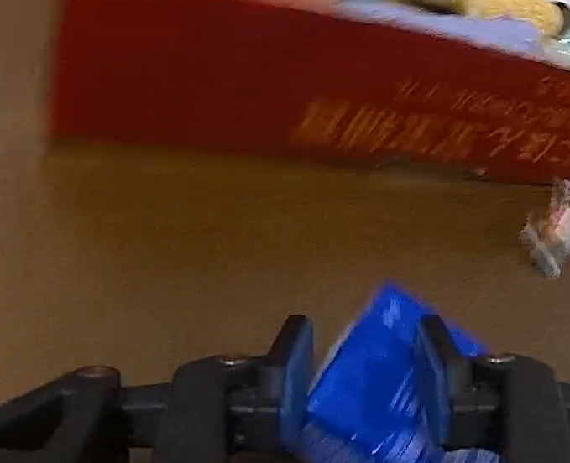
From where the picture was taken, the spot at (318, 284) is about 204 mm away.
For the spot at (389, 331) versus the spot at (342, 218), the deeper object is the spot at (342, 218).
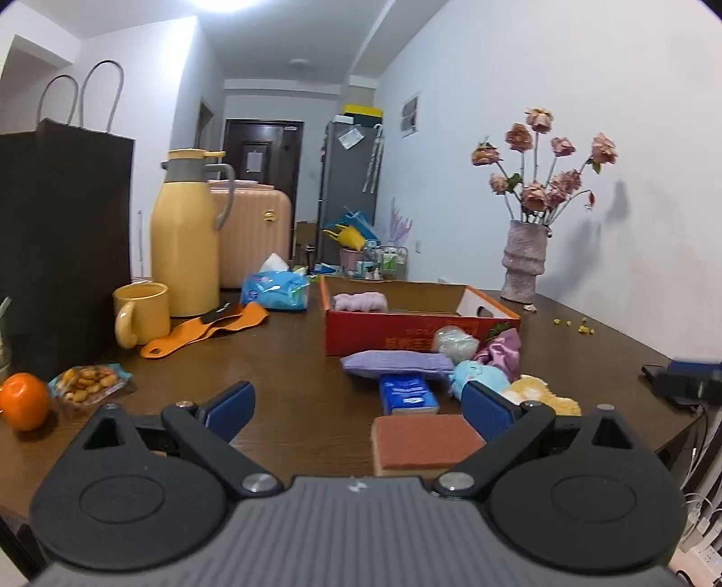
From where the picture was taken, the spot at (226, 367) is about 419 mm away.
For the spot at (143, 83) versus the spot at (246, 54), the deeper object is the spot at (246, 54).
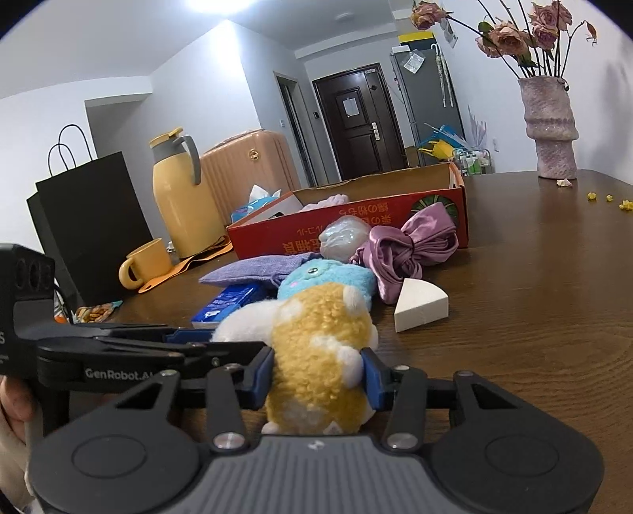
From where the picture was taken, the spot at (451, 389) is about 83 mm away.
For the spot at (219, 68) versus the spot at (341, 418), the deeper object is the spot at (219, 68).
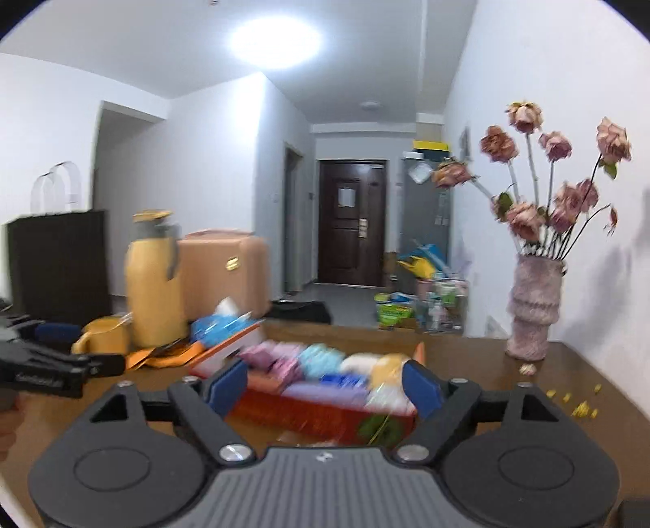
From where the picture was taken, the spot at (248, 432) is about 370 mm away.
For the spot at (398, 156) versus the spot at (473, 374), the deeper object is the spot at (398, 156).
